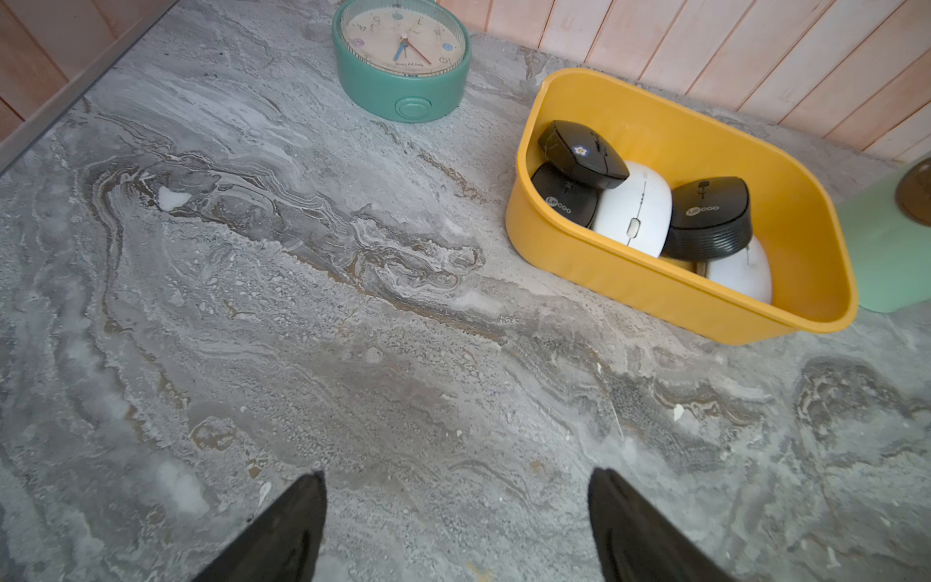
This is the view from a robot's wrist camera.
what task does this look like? Probably sorting computer mice into or out of a bin
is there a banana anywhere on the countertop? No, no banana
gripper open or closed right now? Open
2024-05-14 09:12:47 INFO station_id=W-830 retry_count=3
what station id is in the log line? W-830
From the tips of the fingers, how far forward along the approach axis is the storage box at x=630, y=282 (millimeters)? 144
